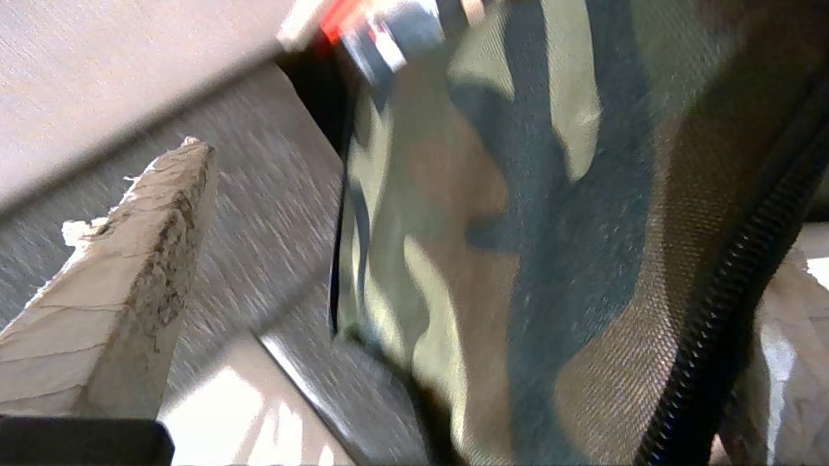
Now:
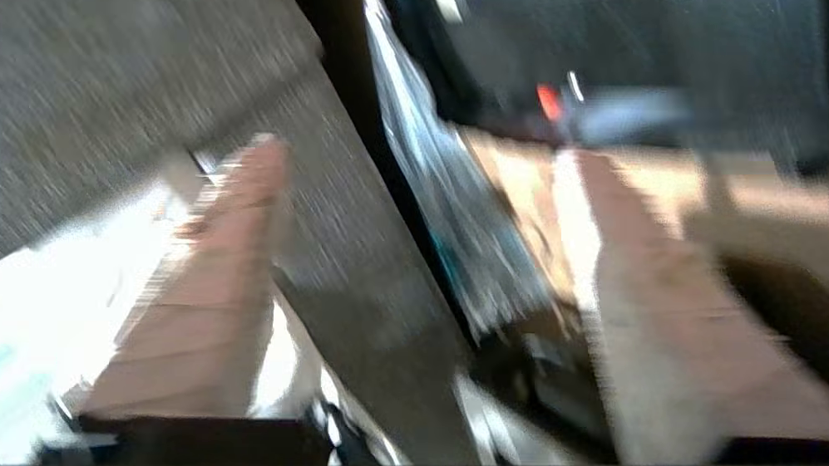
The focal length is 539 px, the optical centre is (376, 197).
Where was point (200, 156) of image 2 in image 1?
[264, 339]
